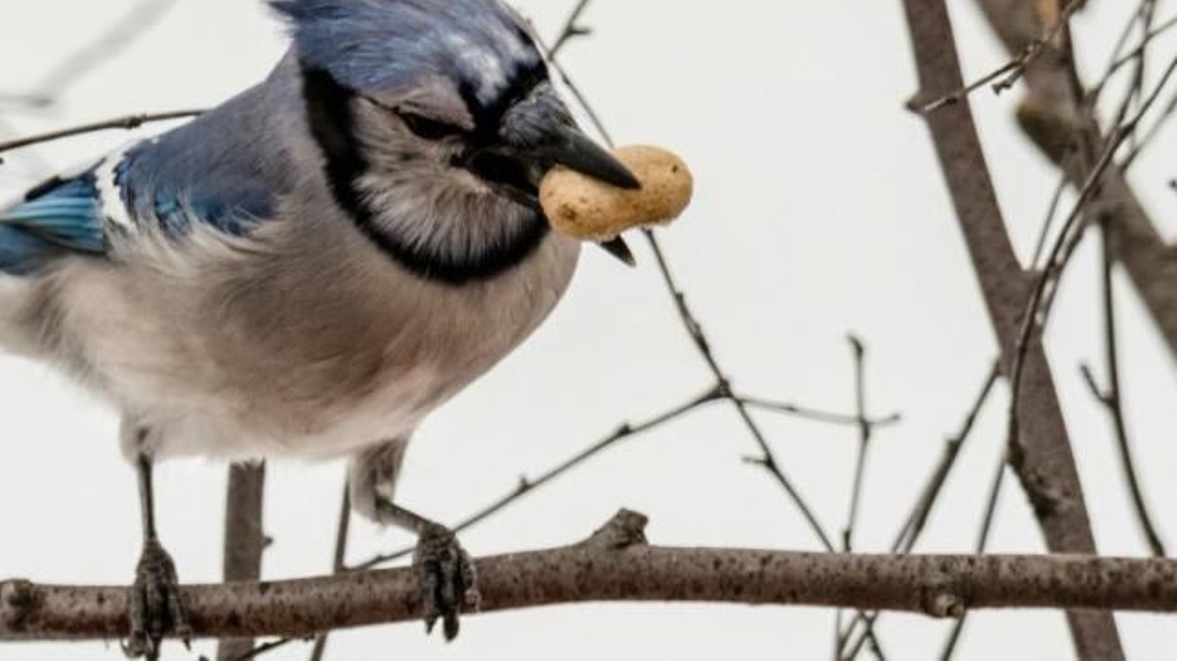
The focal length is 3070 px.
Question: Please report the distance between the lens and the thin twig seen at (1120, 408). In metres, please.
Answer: 0.718 m

